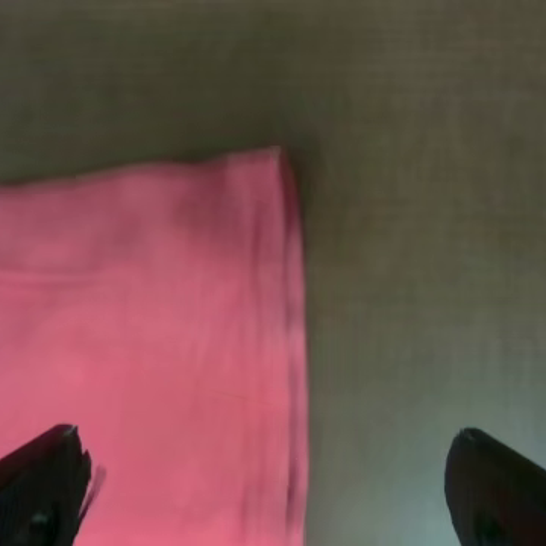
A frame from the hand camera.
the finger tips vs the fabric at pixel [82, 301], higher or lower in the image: lower
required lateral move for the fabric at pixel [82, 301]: left
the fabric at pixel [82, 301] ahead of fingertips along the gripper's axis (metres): 0.085
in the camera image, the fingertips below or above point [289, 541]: above
